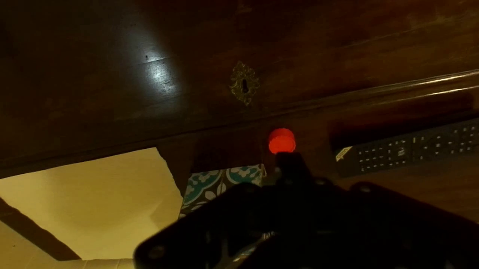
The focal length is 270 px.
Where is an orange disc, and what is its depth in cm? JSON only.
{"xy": [281, 141], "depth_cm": 33.0}
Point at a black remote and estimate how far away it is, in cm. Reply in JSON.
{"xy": [408, 147], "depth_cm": 30.2}
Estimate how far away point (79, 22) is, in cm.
27.7
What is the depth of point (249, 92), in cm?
31.0
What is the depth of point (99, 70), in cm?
30.6
